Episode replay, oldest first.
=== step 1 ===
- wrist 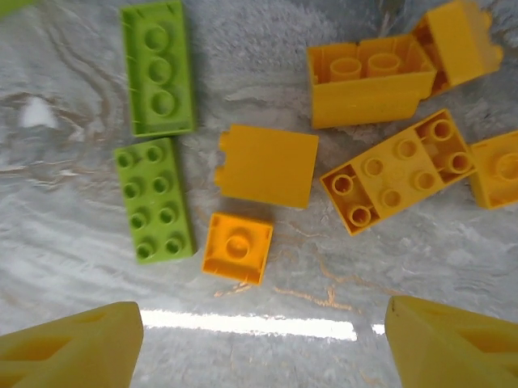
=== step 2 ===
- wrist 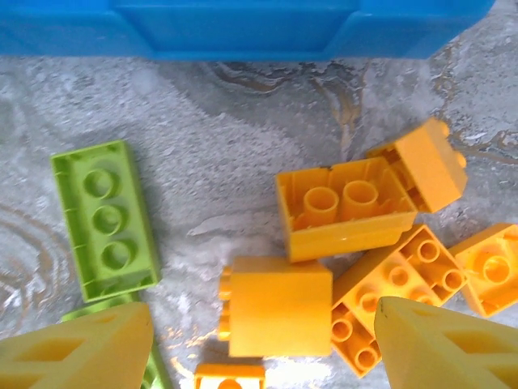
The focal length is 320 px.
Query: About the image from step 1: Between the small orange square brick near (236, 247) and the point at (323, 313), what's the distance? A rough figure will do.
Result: 60mm.
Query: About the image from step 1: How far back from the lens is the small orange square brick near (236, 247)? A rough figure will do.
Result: 162mm.
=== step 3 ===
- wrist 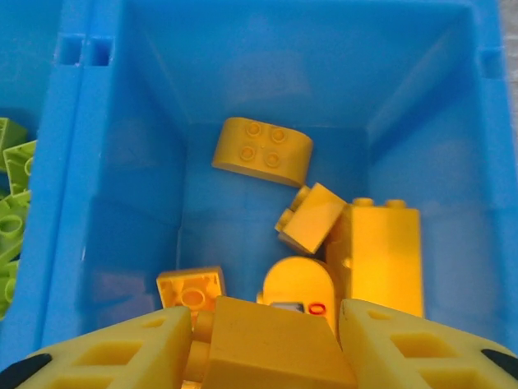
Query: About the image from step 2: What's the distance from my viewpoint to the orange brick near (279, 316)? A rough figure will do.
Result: 117mm.
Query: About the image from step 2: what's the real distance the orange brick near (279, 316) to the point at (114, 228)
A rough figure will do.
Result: 79mm.
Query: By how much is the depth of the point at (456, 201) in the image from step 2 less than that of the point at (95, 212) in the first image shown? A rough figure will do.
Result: 28mm.
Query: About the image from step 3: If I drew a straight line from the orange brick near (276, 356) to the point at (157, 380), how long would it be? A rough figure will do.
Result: 26mm.
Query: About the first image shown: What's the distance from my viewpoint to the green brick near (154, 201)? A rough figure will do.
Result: 165mm.
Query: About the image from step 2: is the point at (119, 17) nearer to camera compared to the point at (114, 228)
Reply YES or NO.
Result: YES.
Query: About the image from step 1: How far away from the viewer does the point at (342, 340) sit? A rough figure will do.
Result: 170mm.
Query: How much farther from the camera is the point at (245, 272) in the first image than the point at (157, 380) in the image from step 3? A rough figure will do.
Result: 95mm.
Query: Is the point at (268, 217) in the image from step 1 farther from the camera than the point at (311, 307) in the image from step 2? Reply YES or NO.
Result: YES.
